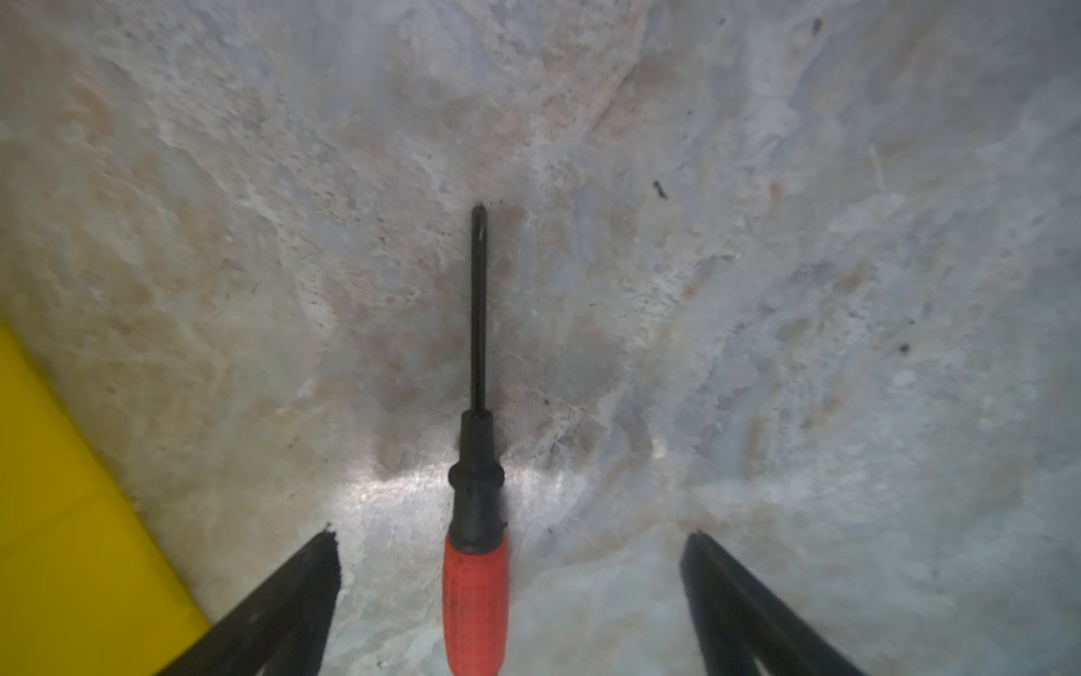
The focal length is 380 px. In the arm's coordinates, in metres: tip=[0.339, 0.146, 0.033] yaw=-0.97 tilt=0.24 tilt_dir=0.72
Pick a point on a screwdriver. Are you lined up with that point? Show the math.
Screwdriver: pixel (474, 555)
Going straight down, the gripper lands at: (511, 501)
Gap right in the picture ≈ -0.009 m
Gap up in the picture ≈ -0.008 m
Picture right, in the arm's axes = (cos(yaw), sin(yaw)) = (cos(-0.97), sin(-0.97)) = (0.565, -0.825)
Picture up, in the arm's axes = (-sin(yaw), cos(yaw)) = (0.825, 0.565)
Move = gap right * picture right + gap up * picture up = -0.009 * (0.565, -0.825) + (-0.008) * (0.825, 0.565) = (-0.012, 0.003) m
New position = tip + move = (0.339, 0.146) + (-0.012, 0.003) = (0.327, 0.149) m
Length of the move = sqrt((-0.012)^2 + 0.003^2) = 0.012 m
Lined up (within 0.02 m)? 0.012 < 0.02, so yes
